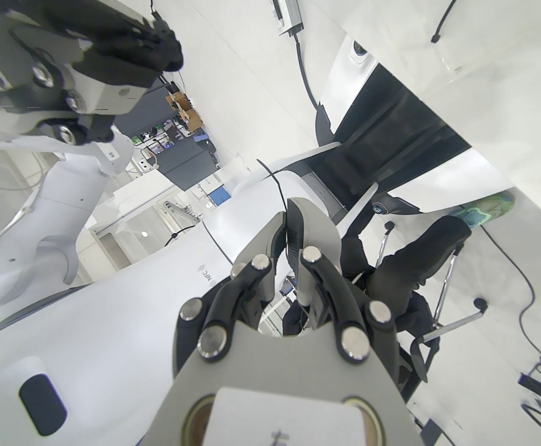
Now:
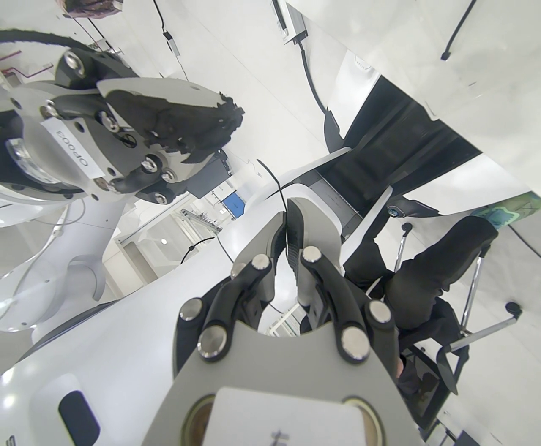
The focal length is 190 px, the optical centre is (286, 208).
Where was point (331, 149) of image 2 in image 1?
[321, 143]
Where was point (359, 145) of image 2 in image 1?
[348, 141]
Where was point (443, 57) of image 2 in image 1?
[433, 40]
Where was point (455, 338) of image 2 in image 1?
[428, 330]
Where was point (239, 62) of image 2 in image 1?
[231, 50]
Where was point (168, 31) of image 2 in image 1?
[157, 11]
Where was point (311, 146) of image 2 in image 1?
[301, 141]
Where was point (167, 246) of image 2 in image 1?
[148, 239]
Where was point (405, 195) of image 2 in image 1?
[389, 192]
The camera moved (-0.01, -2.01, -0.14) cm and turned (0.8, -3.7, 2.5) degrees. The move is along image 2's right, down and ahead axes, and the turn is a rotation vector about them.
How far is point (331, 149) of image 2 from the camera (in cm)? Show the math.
Match in image 1: (321, 143)
Lens distortion: small
Without the rotation = (321, 143) rotated by (-0.8, 3.7, -2.5) degrees = (331, 143)
Parallax in y = 143 - 149 = -6 px, too small to triangulate
Estimated depth ≈ 83.7 cm
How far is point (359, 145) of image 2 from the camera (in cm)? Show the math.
Match in image 1: (348, 141)
Lens distortion: small
Without the rotation = (348, 141) rotated by (-0.8, 3.7, -2.5) degrees = (359, 140)
Parallax in y = 140 - 145 = -5 px, too small to triangulate
Estimated depth ≈ 63.2 cm
